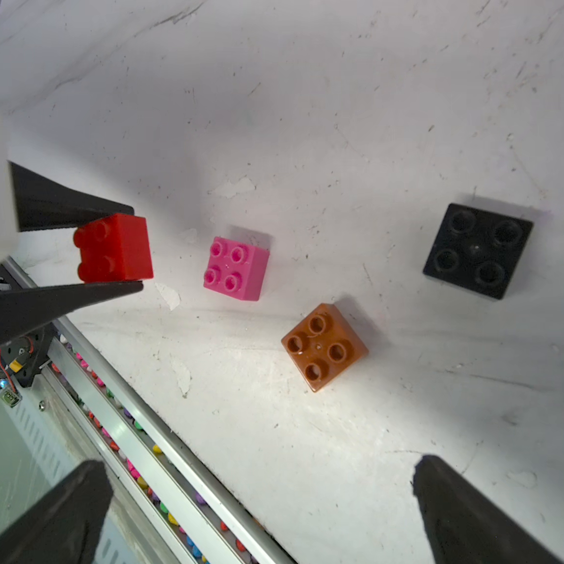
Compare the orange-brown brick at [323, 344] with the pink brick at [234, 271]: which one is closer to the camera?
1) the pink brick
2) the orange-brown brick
2
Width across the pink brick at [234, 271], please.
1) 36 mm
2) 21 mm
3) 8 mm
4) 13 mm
1
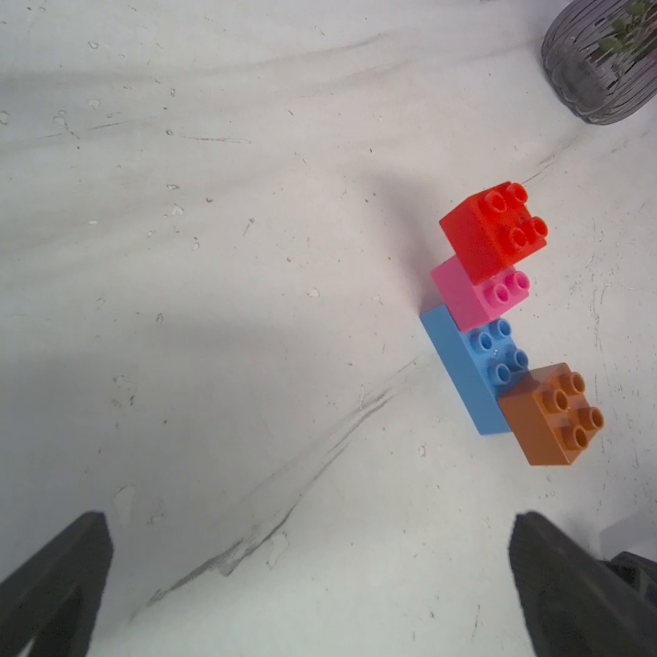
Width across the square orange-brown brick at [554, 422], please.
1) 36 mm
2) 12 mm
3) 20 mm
1
